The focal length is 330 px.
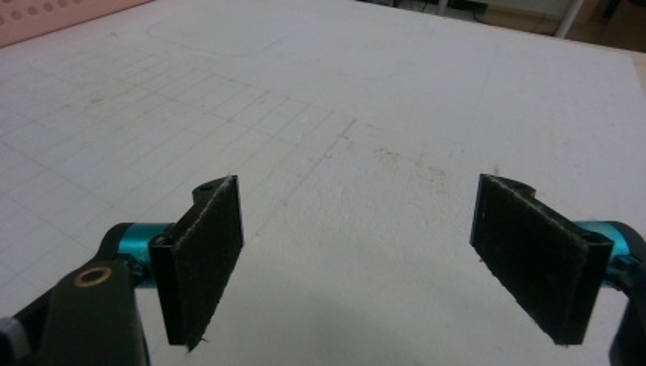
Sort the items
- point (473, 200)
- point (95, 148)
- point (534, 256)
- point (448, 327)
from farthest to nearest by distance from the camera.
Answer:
1. point (95, 148)
2. point (473, 200)
3. point (448, 327)
4. point (534, 256)

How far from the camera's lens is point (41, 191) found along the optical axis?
18.4 centimetres

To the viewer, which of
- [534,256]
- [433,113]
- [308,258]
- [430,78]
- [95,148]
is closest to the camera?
[534,256]

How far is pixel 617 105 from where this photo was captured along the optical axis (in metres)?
0.266

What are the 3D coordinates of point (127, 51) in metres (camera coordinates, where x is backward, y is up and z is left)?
(-0.320, 0.128, 0.190)

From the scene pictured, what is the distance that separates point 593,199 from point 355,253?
14.5cm

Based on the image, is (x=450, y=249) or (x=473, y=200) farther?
(x=473, y=200)

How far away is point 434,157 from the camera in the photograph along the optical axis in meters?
0.212

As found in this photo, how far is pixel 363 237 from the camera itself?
6.53 inches

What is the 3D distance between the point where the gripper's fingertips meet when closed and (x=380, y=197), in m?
0.078

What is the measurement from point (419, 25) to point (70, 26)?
394mm

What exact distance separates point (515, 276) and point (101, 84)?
1.040 feet

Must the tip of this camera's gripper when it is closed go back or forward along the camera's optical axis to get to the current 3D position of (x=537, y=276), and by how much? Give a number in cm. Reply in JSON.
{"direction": "back", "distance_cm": 3.7}

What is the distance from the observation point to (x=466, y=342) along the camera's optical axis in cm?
13.0

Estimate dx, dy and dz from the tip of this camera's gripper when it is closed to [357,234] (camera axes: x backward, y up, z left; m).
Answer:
(-0.055, -0.019, -0.009)

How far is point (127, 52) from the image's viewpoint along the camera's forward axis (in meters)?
0.317

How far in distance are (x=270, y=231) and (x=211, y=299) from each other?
0.086 m

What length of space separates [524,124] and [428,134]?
0.252ft

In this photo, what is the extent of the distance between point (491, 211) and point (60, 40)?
426 mm

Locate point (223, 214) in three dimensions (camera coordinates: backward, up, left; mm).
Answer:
(-92, -9, 27)

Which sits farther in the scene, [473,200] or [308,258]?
[473,200]

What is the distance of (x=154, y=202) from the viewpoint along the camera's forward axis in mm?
180

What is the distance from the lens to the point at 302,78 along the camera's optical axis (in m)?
0.285

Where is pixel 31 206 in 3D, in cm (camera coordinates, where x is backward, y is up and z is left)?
(-17.6, -1.3, 15.6)

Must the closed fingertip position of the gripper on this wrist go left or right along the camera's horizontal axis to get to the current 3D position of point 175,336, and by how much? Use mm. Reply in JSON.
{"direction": "left", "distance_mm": 40}

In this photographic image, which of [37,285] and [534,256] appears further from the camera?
[37,285]

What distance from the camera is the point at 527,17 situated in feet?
6.162
